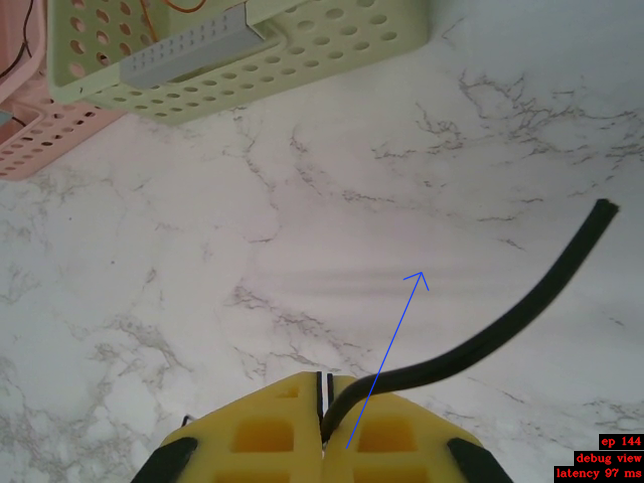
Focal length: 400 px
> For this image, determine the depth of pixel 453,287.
approximately 0.195 m
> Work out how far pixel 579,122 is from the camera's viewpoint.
approximately 0.175 m
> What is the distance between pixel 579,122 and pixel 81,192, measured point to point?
approximately 0.368 m
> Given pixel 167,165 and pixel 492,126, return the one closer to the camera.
pixel 492,126
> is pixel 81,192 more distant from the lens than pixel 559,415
yes
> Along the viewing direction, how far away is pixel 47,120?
approximately 0.303 m
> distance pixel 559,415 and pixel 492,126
approximately 0.135 m
